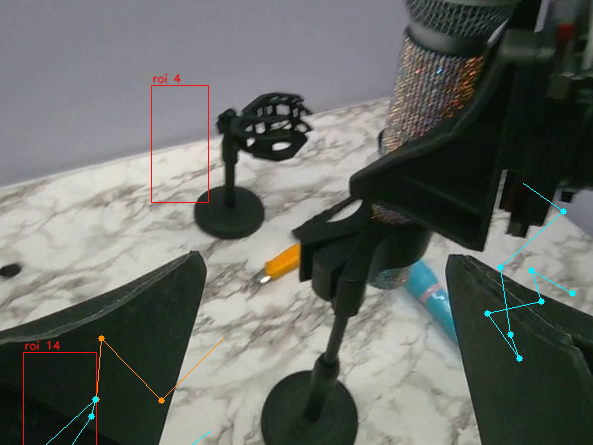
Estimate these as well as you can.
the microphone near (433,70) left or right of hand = right
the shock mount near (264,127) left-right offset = left by 9.2cm
